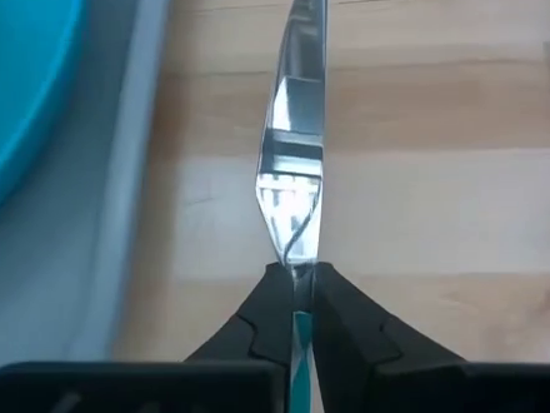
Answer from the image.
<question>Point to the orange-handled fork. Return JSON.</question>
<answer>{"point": null}</answer>
<question>Find the blade. Give the pixel, then the depth in meters. Return JSON.</question>
<answer>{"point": [291, 169], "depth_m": 0.11}</answer>
